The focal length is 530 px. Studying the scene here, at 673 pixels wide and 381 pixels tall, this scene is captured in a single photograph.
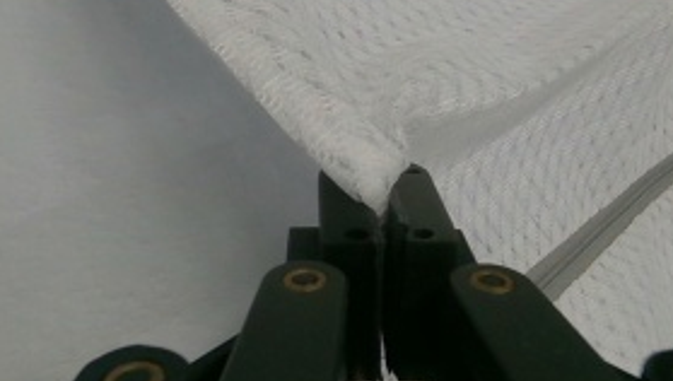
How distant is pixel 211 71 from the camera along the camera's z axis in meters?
0.125

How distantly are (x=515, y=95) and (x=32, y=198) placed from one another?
13.4 cm

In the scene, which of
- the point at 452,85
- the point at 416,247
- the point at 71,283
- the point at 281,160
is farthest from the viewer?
the point at 452,85

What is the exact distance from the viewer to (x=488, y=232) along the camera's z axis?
143mm

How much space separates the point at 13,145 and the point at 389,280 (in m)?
0.079

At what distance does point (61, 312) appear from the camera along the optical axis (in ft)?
0.322

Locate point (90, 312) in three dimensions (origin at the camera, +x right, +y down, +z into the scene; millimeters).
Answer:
(-48, 24, 100)

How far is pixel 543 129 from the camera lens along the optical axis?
171 millimetres

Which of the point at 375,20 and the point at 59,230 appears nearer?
the point at 59,230

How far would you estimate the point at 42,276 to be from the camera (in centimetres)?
9.9

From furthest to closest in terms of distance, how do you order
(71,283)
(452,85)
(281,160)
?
1. (452,85)
2. (281,160)
3. (71,283)

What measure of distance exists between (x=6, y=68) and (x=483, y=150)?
4.77 inches

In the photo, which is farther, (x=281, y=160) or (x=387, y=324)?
(x=281, y=160)

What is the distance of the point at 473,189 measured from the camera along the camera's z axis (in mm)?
147

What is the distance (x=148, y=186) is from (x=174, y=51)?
35 mm

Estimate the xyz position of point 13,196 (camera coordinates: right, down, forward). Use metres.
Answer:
(-0.063, 0.001, 0.101)

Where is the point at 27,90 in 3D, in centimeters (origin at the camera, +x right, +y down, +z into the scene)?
(-6.4, -2.1, 10.9)

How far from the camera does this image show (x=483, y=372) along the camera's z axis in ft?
0.206

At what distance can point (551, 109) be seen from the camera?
17.5 cm

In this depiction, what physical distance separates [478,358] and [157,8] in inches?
4.12

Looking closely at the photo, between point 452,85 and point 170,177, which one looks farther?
point 452,85

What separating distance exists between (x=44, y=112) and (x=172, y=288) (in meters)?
0.045

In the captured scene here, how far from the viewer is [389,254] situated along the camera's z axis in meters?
0.087
